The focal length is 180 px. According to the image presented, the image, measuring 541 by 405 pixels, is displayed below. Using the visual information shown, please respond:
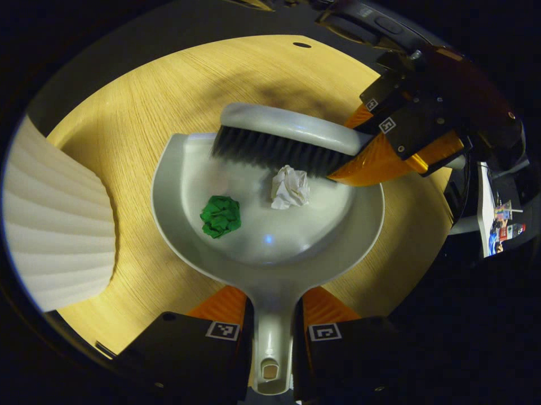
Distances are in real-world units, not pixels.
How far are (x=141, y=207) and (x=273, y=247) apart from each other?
16.2 cm

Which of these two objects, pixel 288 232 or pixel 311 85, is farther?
pixel 311 85

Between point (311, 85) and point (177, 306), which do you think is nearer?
point (177, 306)

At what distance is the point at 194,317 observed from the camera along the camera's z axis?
7.0 cm

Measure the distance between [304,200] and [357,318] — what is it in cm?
11.9

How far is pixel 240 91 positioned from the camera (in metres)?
0.22

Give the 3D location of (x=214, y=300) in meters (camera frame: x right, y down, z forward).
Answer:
(-0.037, 0.073, 0.096)

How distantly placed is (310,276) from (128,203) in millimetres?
221

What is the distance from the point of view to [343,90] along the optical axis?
0.25m

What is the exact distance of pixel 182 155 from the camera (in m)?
0.16

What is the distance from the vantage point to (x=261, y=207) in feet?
0.54

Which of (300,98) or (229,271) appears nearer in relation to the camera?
(229,271)

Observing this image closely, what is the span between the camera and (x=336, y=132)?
0.12 meters

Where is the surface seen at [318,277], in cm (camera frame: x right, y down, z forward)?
(3.7, 6.6, 12.4)

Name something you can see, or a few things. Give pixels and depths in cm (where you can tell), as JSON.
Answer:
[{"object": "white crumpled paper", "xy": [290, 188], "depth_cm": 15.8}, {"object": "green paper ball", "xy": [220, 216], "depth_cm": 14.9}, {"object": "grey dustpan", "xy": [362, 224], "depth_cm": 15.0}, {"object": "white ribbed garbage bin", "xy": [58, 224]}, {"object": "wooden desktop", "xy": [147, 107], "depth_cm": 19.1}, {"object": "small broom", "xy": [293, 126]}]

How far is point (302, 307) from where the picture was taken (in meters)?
0.09

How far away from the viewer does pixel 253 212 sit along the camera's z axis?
6.46 inches

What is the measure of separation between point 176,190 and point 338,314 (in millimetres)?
172
